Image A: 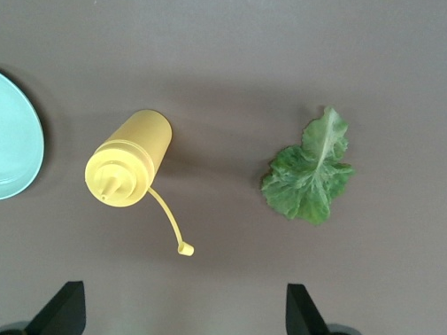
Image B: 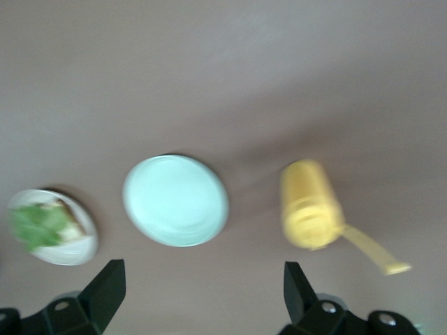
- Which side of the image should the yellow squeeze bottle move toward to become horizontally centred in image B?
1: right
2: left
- 2
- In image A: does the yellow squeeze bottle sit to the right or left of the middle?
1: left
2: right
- 1
